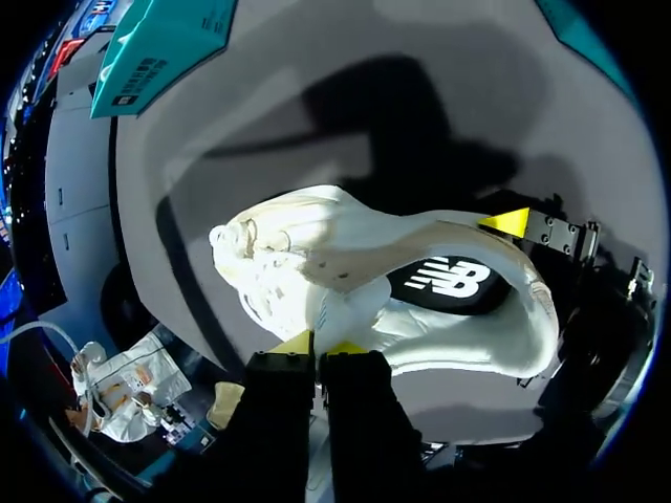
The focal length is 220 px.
Distance of pixel column 488, row 292 relative to the dark insole at column 446, row 284?
(1) 11 centimeters
(2) 6 centimeters
(3) 3 centimeters
(3)
Looking at this photo, what's the depth of the dark insole at column 446, row 284?
(1) 8 centimeters
(2) 14 centimeters
(3) 5 centimeters
(2)
For pixel column 500, row 232 and pixel column 228, row 101, which is farther from the camera?
(1) pixel column 500, row 232
(2) pixel column 228, row 101
(2)
